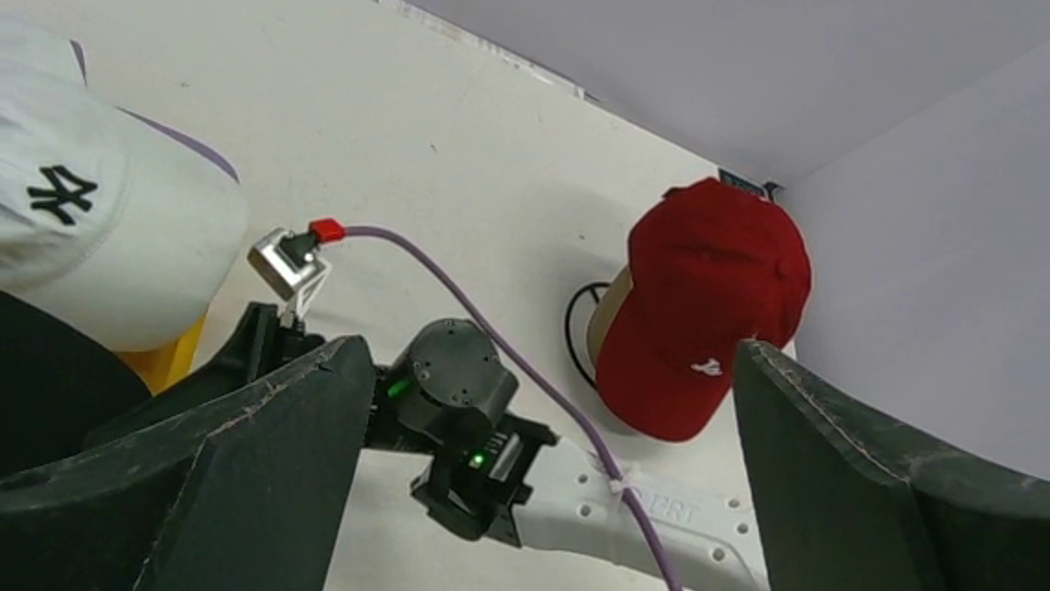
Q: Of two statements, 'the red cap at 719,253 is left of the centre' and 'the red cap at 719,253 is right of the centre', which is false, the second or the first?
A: The first.
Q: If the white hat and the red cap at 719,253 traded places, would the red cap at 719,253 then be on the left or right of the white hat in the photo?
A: Left.
